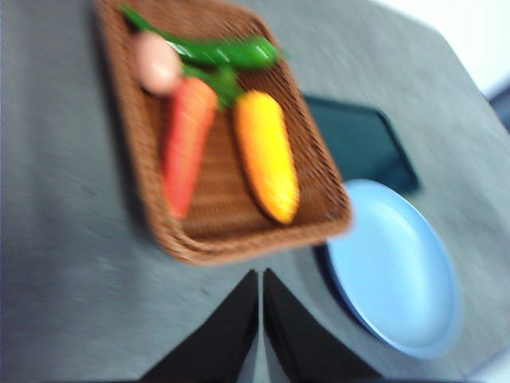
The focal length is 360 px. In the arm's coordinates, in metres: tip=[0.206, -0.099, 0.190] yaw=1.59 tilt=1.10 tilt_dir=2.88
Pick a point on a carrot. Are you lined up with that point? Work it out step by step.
Carrot: at (187, 144)
Spot straight below the gripper: (137, 381)
Gap right in the picture ~ -0.007 m, ignoring height (the point only appears right of the landing spot because of the viewpoint)
Gap up in the picture ~ 0.175 m
Picture right, in the arm's axes = (cos(yaw), sin(yaw)) = (cos(1.59), sin(1.59)) = (-0.019, 1.000)
Picture up, in the arm's axes = (-sin(yaw), cos(yaw)) = (-1.000, -0.019)
Move = gap right * picture right + gap up * picture up = -0.007 * (-0.019, 1.000) + 0.175 * (-1.000, -0.019) = (-0.175, -0.010) m
New position = tip + move = (0.206, -0.099) + (-0.175, -0.010) = (0.031, -0.109) m
Distance to move = sqrt((-0.175)**2 + (-0.010)**2) = 0.175 m
Lined up (within 0.02 m)? 0.175 >= 0.02, so no
